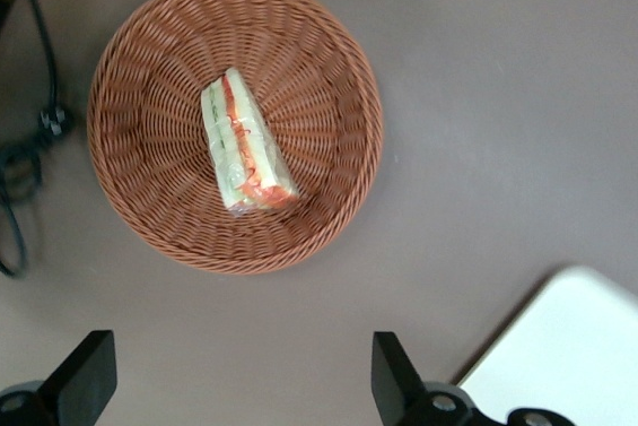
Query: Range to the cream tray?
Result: 21 in
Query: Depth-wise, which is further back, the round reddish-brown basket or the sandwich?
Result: the round reddish-brown basket
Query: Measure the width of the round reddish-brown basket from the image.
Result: 11 in
